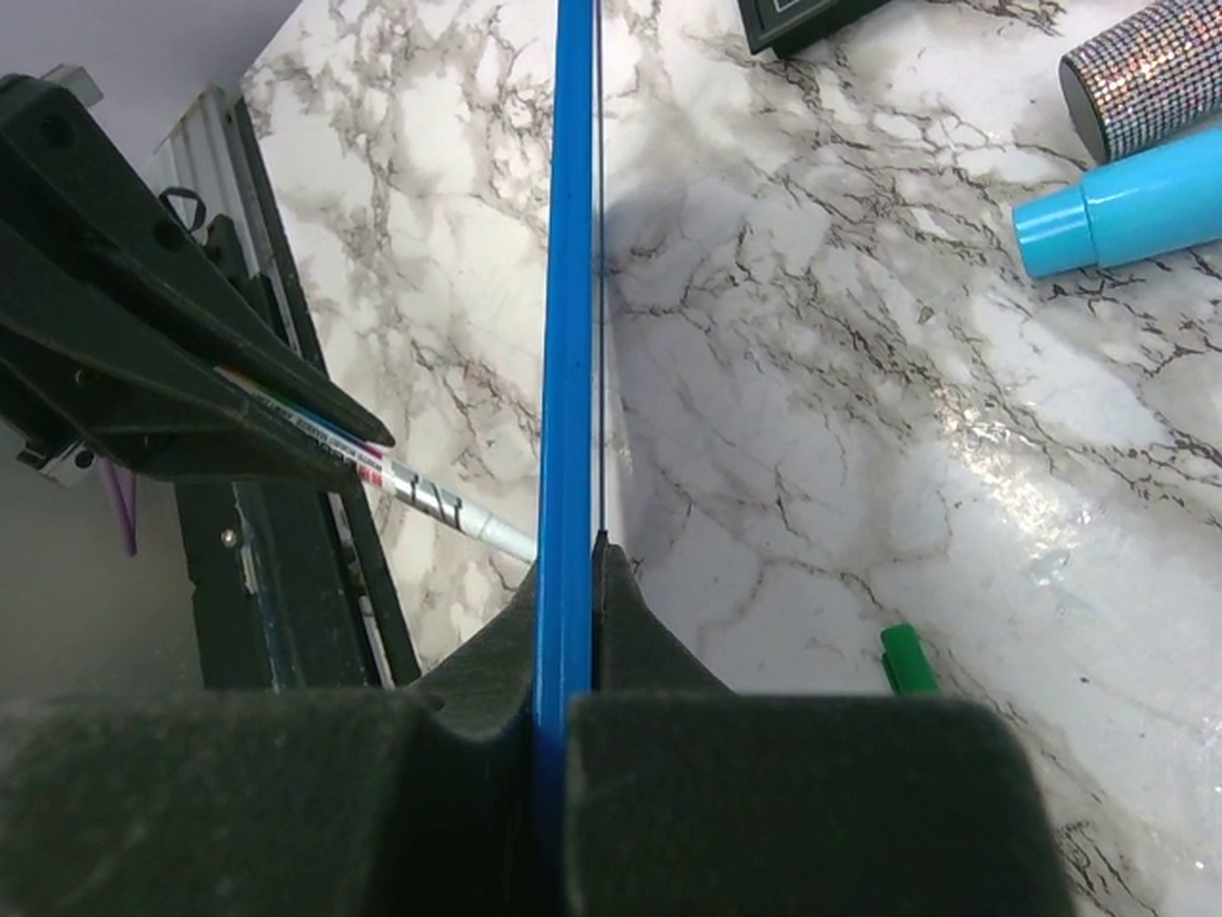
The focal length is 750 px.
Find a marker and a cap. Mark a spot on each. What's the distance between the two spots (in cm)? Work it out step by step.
Marker: pixel (375, 467), depth ≈ 22.1 cm
Cap: pixel (1054, 234), depth ≈ 23.5 cm
Offset across the image ≈ 22.2 cm
Depth offset = 23.5 − 22.1 = 1.4 cm
Straight-line distance = √(offset across the image² + depth offset²) = √(22.2² + 1.4²) = 22.2 cm
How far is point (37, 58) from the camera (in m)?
0.634
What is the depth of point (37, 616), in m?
0.596
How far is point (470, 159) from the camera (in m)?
0.450
